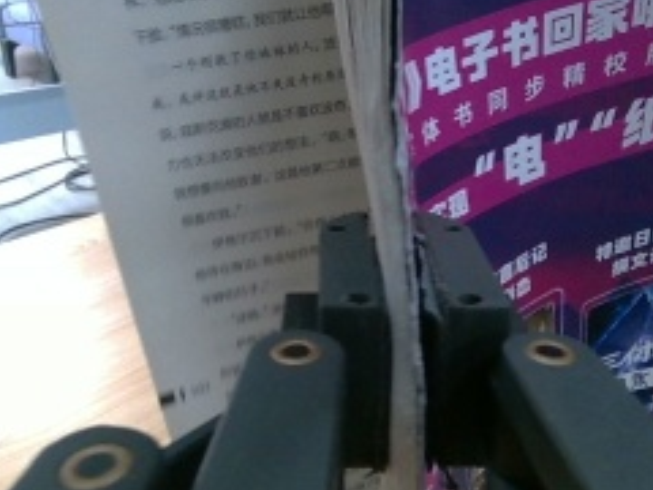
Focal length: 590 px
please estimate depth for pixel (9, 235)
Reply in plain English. Pixel (9, 235) appears at a camera distance of 177.6 cm.
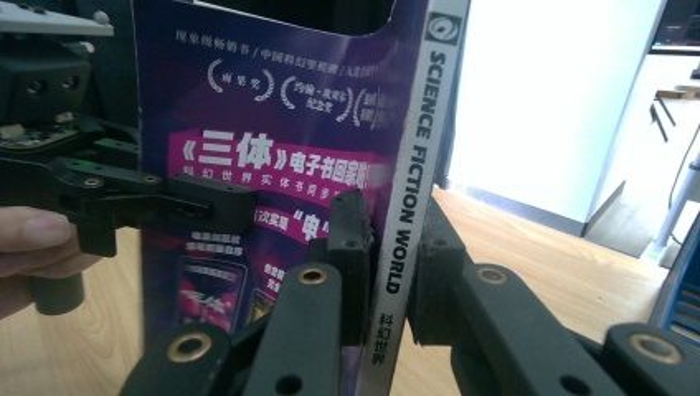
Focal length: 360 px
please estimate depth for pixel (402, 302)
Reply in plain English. Pixel (402, 302) appears at a camera distance of 7.7 cm.
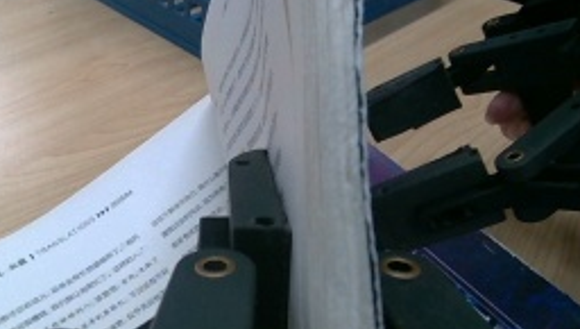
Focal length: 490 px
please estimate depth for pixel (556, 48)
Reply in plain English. Pixel (556, 48) appears at a camera distance of 19.0 cm.
